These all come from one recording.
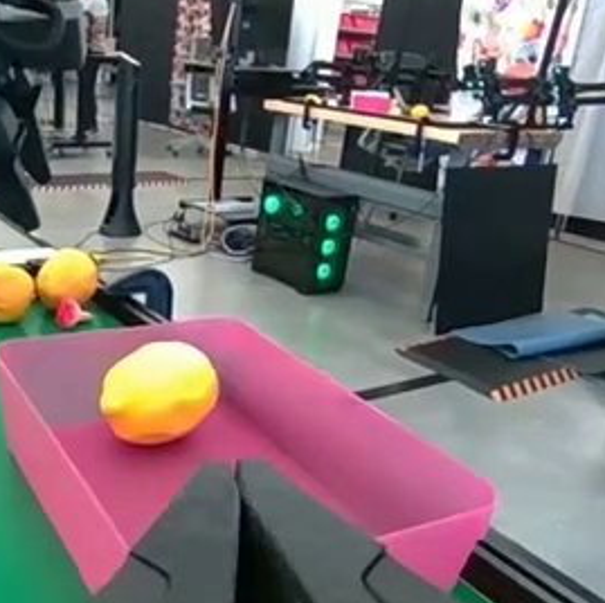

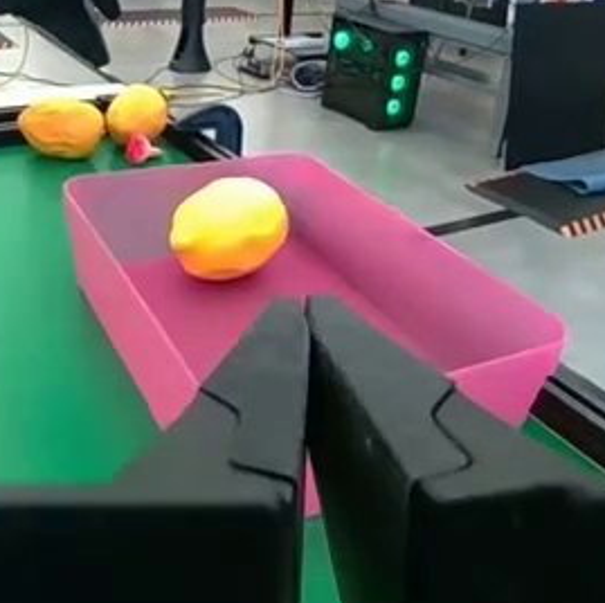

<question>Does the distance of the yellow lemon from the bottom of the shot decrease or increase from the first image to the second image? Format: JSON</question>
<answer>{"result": "increase"}</answer>
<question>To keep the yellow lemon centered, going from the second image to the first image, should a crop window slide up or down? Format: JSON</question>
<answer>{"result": "down"}</answer>
